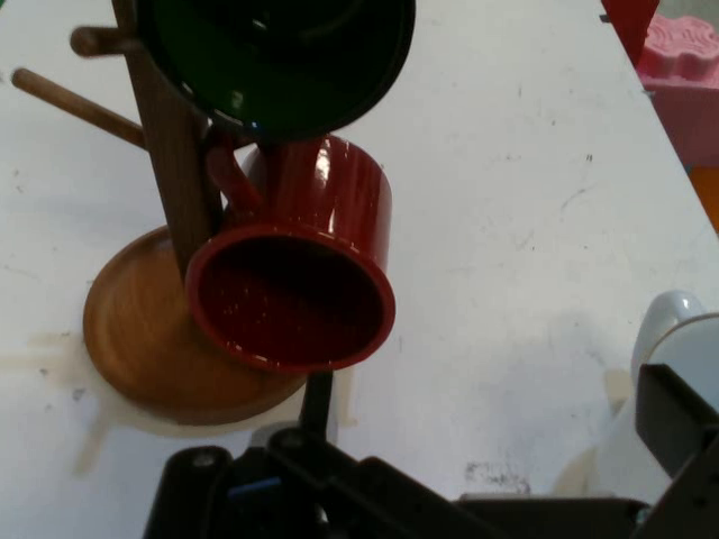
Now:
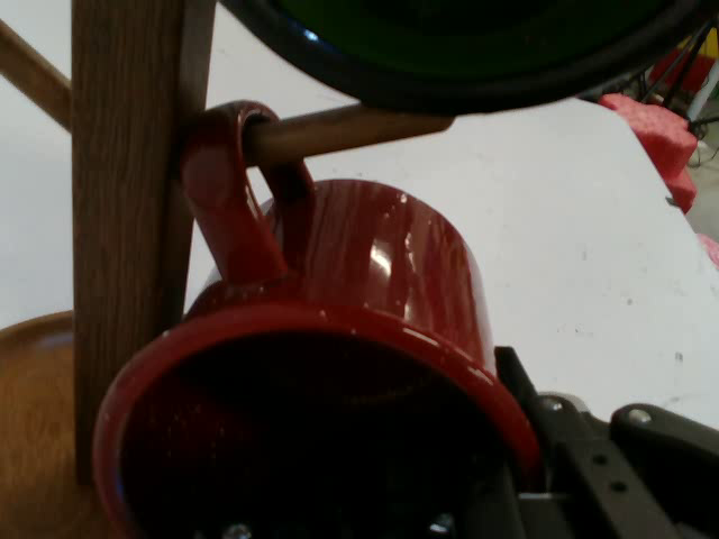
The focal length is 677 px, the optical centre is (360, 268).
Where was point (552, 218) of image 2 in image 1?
[495, 66]
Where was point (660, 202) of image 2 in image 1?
[595, 23]
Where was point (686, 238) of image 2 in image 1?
[614, 51]
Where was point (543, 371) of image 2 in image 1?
[480, 194]
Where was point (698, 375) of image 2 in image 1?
[602, 168]
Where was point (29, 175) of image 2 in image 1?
[104, 142]
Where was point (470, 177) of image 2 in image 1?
[426, 47]
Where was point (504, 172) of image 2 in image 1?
[455, 33]
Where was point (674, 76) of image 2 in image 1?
out of view
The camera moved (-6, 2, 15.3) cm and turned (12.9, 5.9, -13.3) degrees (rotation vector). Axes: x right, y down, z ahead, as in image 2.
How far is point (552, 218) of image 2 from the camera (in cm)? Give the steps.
Same point in image 1: (495, 66)
Lens distortion: small
Without the rotation = (495, 66) rotated by (-12.9, -5.9, 13.3) degrees = (444, 251)
Shift in x = 444 - 552 = -108 px
Pixels from centre = 444 - 360 = 84 px
Depth = (focal length * move right - pixels from centre * move ahead) / shift = (677 * (-6) - 84 * 15.3) / (-108) = (-4062 - 1285.2) / (-108) = -5347.2 / (-108) = 49.5 cm
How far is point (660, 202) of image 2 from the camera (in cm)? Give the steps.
Same point in image 1: (595, 23)
Lens distortion: small
Without the rotation = (595, 23) rotated by (-12.9, -5.9, 13.3) degrees = (540, 236)
Shift in x = 540 - 660 = -120 px
Pixels from centre = 540 - 360 = 180 px
Depth = (focal length * move right - pixels from centre * move ahead) / shift = (677 * (-6) - 180 * 15.3) / (-120) = (-4062 - 2754) / (-120) = -6816 / (-120) = 56.8 cm
